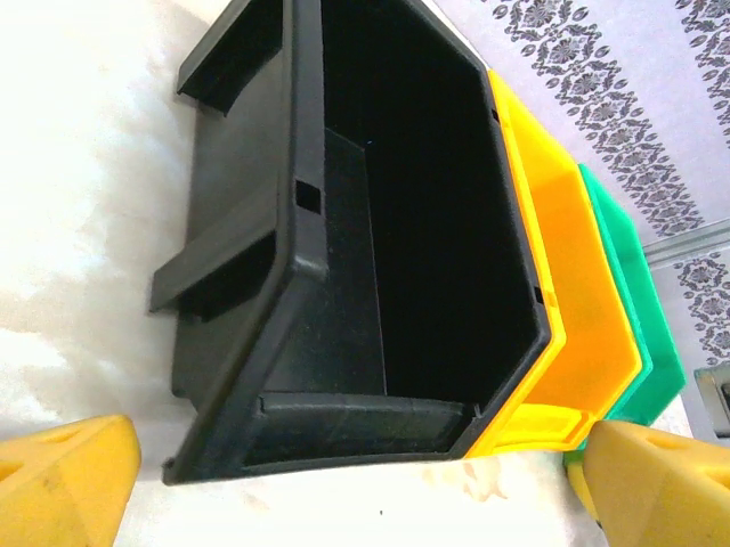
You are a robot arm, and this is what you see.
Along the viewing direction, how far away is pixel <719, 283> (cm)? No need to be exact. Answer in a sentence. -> In camera coordinates, pixel <719, 283> has a depth of 76 cm.
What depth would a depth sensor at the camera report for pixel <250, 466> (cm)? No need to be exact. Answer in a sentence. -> Seen from the camera, pixel <250, 466> lies at a depth of 11 cm.
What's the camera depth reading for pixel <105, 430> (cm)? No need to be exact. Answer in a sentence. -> From the lens, pixel <105, 430> is about 8 cm away.
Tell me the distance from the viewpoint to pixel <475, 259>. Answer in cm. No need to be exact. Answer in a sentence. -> Measured from the camera, pixel <475, 259> is 19 cm away.
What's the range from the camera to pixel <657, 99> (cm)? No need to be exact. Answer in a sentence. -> Relative to the camera, pixel <657, 99> sits at a depth of 54 cm.
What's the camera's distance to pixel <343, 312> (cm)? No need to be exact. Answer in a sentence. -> The picture puts pixel <343, 312> at a depth of 20 cm.
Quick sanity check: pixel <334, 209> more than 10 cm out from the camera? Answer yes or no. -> yes
